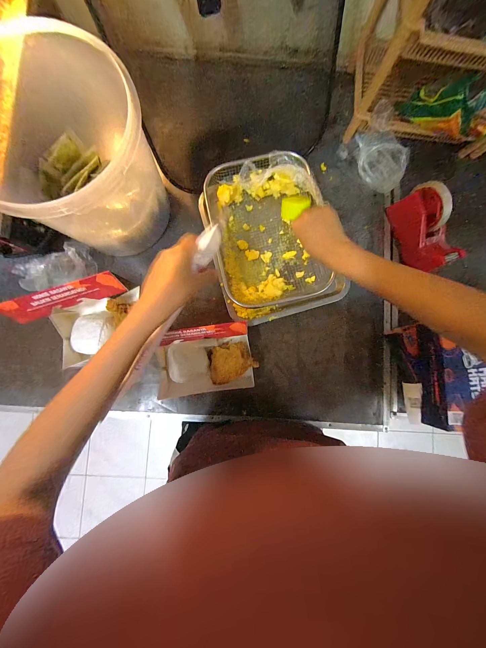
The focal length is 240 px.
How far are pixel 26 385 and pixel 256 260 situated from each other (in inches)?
21.08

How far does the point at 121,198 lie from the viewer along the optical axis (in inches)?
16.94

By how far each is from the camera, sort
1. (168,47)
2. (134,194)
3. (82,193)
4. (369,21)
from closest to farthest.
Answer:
(82,193)
(134,194)
(369,21)
(168,47)

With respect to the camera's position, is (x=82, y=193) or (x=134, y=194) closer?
(x=82, y=193)

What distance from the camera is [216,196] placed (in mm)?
501

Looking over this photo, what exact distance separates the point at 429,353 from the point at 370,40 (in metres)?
0.625

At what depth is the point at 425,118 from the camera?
0.474 m

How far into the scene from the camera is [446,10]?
35.7cm

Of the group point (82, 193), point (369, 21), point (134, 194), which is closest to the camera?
point (82, 193)

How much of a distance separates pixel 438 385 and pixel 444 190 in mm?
338

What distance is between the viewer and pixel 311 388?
50.4 cm

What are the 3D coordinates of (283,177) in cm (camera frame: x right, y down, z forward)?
(8.2, -29.3, 48.5)

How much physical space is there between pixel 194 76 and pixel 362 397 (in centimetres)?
82.1

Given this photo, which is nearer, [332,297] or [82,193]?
[82,193]

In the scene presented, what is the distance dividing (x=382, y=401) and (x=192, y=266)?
0.461m

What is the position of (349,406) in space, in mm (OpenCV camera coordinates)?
(220, 169, 496)

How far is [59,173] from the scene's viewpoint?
44.4cm

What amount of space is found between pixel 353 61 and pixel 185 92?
0.382m

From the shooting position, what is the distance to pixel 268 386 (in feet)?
1.643

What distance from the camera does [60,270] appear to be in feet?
1.474

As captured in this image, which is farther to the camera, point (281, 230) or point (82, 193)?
point (281, 230)

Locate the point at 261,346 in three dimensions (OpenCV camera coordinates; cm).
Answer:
(3.9, 4.7, 50.0)

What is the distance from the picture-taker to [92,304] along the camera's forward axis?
1.665ft
